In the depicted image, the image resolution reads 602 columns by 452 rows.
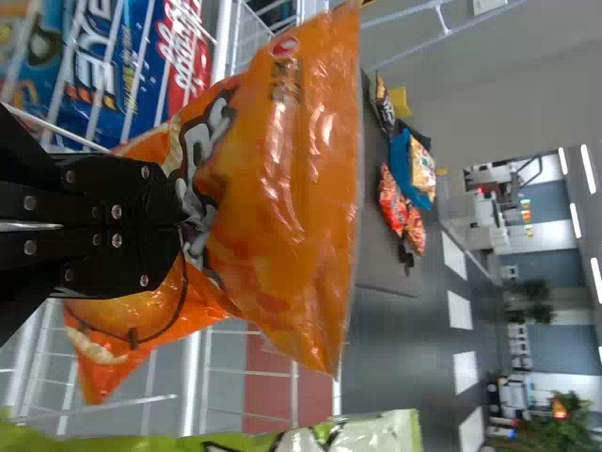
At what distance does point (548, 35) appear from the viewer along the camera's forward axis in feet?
4.236

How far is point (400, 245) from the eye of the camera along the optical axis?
1.342 metres

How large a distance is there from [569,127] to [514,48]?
1.907 feet

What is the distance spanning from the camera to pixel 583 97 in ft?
4.851

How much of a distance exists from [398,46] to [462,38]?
0.273 meters

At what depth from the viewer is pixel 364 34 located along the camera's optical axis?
167.7 centimetres

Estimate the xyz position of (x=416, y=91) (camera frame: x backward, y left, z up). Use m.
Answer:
(-1.558, -0.468, 0.558)

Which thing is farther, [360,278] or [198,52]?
[360,278]

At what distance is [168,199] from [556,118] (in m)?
1.912

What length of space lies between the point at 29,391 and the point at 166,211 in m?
0.403

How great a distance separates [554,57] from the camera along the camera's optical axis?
1303 mm

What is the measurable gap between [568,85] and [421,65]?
1.835 feet

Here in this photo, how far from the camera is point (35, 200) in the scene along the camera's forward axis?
0.346ft

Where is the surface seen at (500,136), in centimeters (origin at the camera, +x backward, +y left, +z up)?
(-176.5, -93.7, 42.2)

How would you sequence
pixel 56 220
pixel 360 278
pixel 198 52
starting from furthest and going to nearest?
pixel 360 278 → pixel 198 52 → pixel 56 220

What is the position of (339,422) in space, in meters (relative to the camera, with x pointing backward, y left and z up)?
(-0.207, -0.019, -0.112)

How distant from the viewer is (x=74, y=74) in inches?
11.74

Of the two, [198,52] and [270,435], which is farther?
[198,52]

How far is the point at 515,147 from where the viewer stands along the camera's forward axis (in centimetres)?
184.7

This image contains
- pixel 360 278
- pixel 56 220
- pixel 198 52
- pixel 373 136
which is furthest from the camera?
pixel 373 136

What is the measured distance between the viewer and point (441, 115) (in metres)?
1.639

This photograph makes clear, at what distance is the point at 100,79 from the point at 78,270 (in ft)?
0.815

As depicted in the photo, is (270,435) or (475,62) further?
(475,62)
